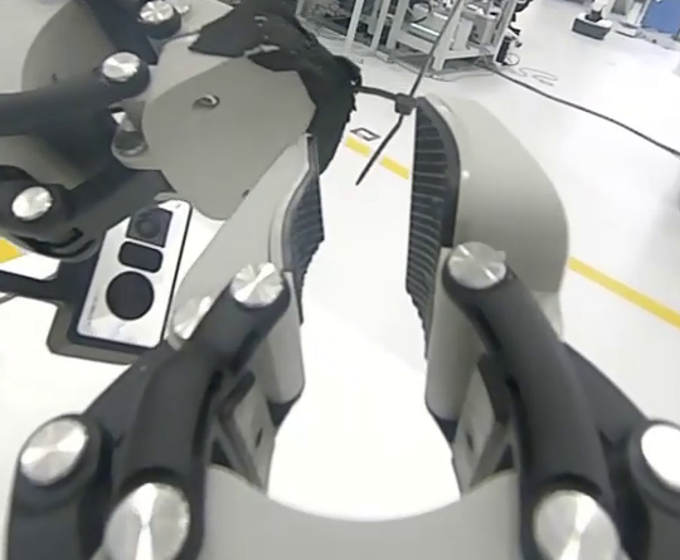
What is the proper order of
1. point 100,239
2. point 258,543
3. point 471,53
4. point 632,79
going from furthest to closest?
point 632,79 → point 471,53 → point 100,239 → point 258,543

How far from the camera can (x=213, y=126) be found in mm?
120

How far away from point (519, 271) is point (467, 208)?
0.013m

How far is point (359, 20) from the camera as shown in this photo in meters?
3.626

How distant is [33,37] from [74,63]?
11 mm

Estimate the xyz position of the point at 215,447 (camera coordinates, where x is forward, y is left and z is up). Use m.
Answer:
(0.077, 0.015, -0.019)

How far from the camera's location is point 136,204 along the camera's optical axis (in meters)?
0.136

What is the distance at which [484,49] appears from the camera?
404.3 centimetres

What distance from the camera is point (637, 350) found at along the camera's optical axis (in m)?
1.790

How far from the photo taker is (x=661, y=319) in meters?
1.966

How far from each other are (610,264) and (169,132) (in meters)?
2.342

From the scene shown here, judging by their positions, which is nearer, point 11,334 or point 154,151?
point 154,151

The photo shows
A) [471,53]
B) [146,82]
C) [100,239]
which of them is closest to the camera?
[146,82]

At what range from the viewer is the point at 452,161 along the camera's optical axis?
0.320ft

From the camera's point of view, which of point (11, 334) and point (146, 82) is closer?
point (146, 82)

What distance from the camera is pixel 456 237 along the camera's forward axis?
0.094 metres

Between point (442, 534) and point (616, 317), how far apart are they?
2.040 metres

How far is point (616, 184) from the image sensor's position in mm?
2904

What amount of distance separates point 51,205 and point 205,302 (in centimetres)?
5.8

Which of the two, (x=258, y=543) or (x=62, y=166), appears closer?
(x=258, y=543)

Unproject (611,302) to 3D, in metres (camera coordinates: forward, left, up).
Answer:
(1.969, -0.941, -0.055)

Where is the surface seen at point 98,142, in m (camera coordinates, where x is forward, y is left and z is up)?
(0.124, 0.054, 0.032)

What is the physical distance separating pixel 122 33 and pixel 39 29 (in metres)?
0.019
